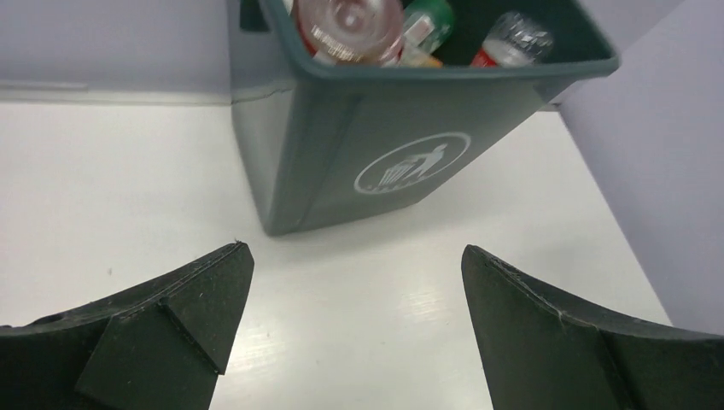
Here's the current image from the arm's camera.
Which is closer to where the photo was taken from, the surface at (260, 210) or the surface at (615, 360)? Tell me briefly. The surface at (615, 360), I think.
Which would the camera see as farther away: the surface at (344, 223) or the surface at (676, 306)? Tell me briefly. The surface at (676, 306) is more distant.
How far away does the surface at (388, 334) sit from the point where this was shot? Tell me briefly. Roughly 0.506 m.
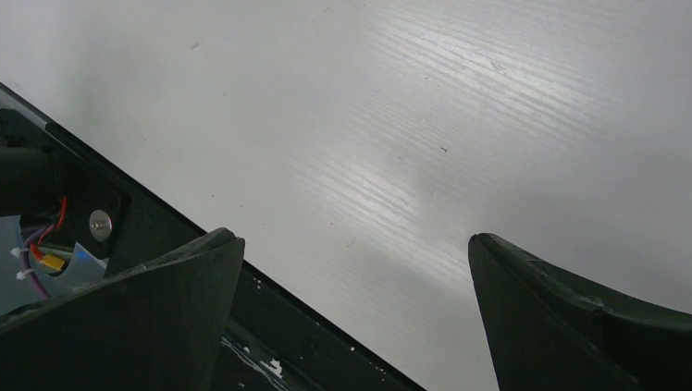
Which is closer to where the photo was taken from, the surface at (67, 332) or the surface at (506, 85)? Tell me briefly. The surface at (67, 332), I think.
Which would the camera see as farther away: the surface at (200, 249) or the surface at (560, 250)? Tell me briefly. The surface at (560, 250) is more distant.
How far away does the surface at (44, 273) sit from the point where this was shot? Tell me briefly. Roughly 0.419 m.
